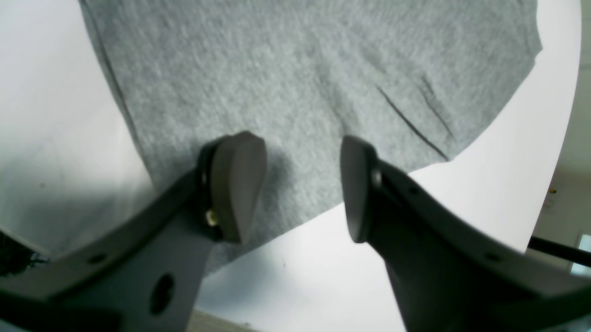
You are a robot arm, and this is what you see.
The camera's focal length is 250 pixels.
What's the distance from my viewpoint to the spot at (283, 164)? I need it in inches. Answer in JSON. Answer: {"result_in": 6.2}
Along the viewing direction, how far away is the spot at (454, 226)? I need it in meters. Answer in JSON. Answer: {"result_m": 0.063}
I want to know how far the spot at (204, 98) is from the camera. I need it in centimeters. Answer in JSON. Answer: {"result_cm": 13.9}
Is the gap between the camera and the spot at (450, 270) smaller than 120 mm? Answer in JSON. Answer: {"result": true}
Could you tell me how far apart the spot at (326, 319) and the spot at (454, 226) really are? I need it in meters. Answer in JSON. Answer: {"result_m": 0.149}
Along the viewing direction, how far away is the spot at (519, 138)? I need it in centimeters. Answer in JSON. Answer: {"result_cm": 24.8}
